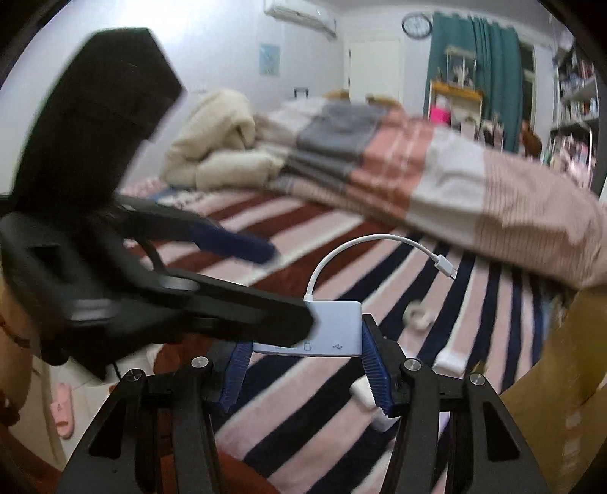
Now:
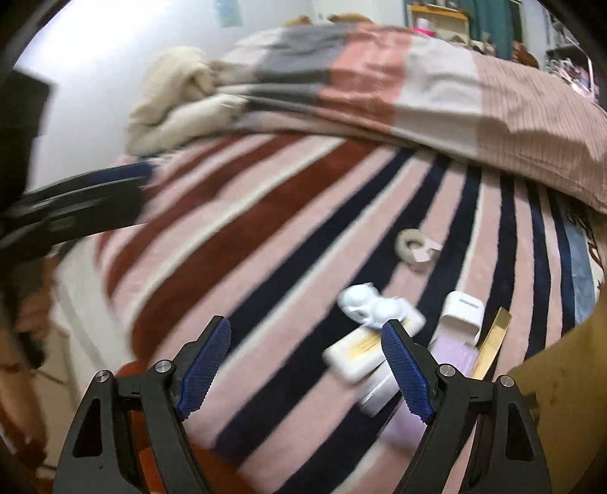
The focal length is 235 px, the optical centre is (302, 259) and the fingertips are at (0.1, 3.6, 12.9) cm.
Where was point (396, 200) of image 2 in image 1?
[404, 279]
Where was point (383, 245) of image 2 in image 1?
[393, 313]
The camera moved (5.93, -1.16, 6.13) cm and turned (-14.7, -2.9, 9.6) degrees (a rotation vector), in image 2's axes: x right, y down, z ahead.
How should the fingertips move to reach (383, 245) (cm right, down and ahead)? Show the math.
Match in image 1: (393, 313)
Lens distortion: too large to triangulate
Depth by eye ≈ 24.1 cm
Right of the camera ≈ 8.7 cm
Down from the camera ≈ -1.5 cm
Offset = (right, down, depth) - fingertips = (8.7, -1.5, 24.1) - (0.1, 3.6, 12.9) = (8.6, -5.1, 11.2) cm
Between the fingers? no
